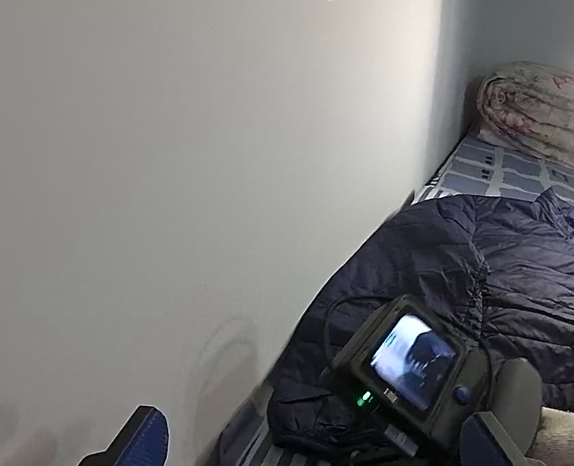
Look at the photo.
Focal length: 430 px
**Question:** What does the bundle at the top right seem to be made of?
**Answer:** Soft patterned fabric

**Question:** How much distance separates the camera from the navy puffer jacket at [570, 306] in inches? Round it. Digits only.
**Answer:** 20

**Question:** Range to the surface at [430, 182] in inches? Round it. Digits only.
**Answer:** 38

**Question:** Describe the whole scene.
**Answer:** A dark navy, puffy quilted item lies spread on a bed with patterned bedding, beside a plain pale wall. A rolled floral quilt sits at the far end. In the foreground is a dark device with a lit screen and a small green light, and dark rounded tips show at the bottom edge.

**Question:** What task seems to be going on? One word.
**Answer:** Folding

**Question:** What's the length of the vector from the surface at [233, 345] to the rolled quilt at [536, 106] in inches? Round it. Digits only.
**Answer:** 52

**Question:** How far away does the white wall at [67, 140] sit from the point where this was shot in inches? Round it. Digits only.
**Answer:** 7

